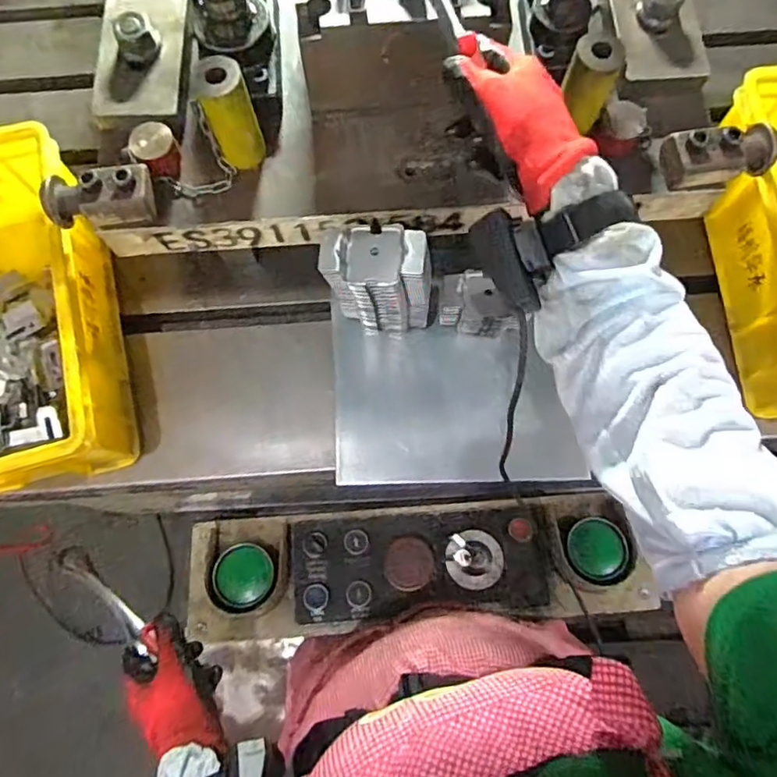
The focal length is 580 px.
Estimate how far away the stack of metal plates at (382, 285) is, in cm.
56.5
